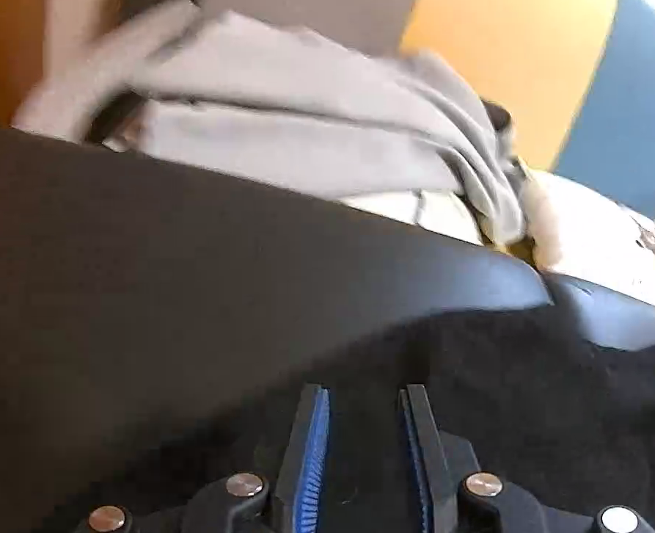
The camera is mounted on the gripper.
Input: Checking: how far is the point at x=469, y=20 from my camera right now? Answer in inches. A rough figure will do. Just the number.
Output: 28
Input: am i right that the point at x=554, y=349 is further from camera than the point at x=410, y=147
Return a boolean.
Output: False
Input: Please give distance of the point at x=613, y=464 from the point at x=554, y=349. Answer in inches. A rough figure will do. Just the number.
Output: 4
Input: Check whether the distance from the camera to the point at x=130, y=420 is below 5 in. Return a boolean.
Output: False
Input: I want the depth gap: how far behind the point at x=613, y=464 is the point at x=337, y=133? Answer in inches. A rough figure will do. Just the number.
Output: 13
